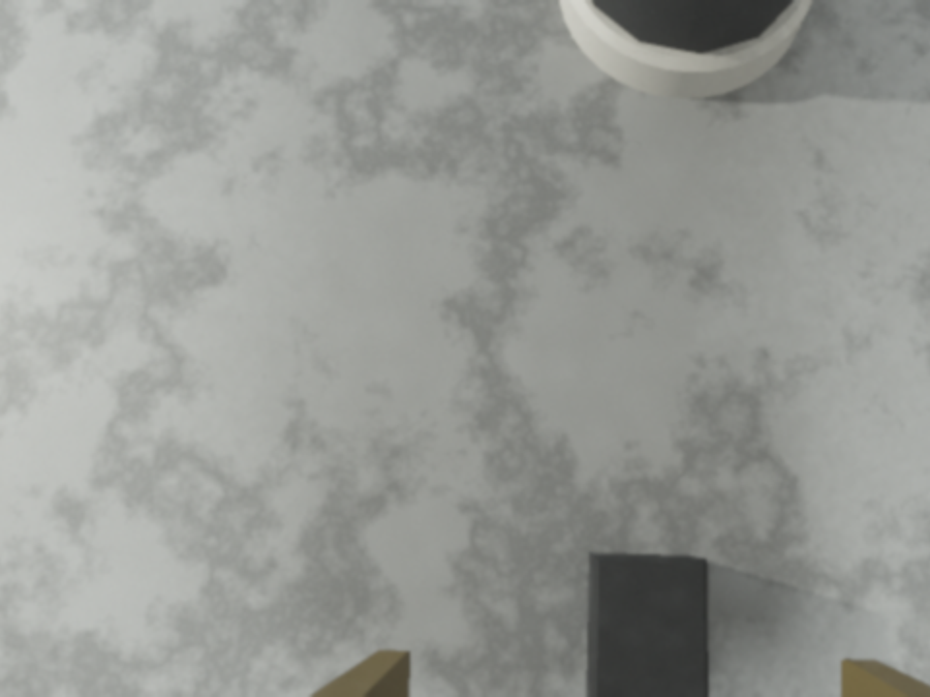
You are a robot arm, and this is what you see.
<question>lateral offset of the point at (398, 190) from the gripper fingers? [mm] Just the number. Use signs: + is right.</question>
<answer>-68</answer>
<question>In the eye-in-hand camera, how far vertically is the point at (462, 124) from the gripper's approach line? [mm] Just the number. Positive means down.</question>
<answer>-138</answer>
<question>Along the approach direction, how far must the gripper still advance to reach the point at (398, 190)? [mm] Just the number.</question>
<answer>141</answer>
